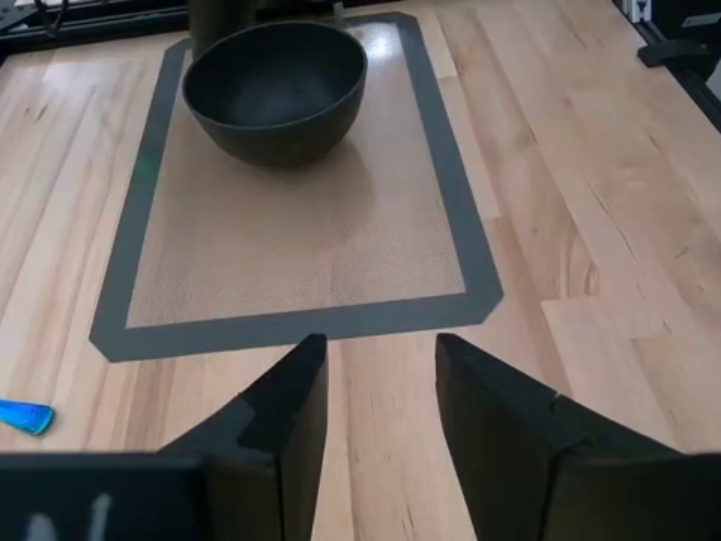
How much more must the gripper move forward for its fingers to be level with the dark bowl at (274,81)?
About 389 millimeters
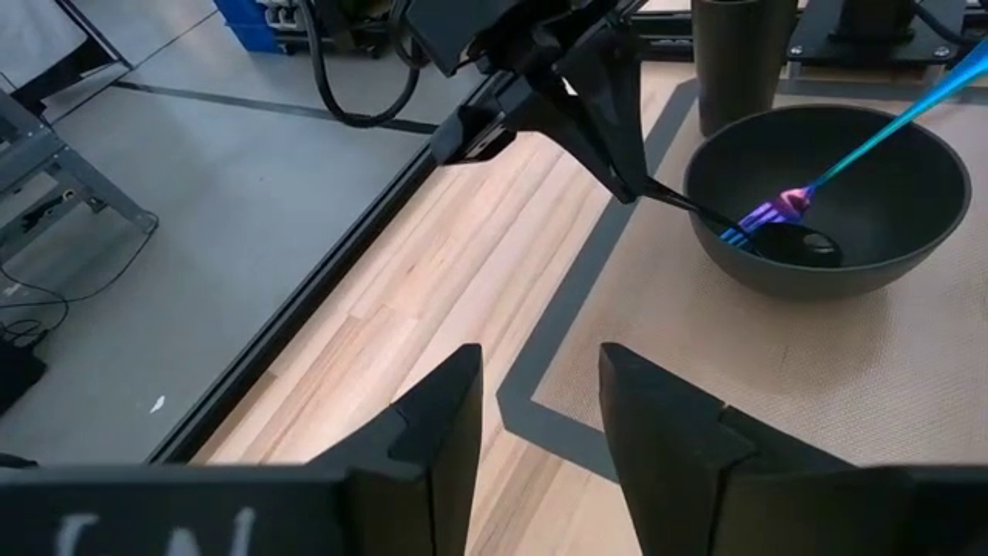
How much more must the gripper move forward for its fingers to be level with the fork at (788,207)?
About 241 millimeters
